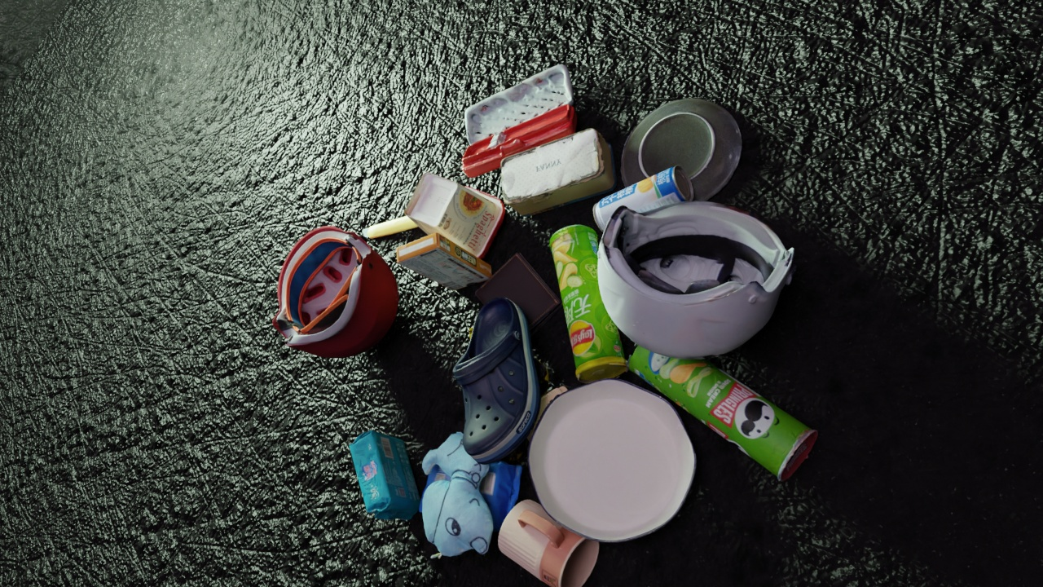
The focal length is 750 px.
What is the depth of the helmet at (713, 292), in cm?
91.6
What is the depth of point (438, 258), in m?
1.119
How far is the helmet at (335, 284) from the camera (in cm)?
123.0
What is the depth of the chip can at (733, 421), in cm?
91.8
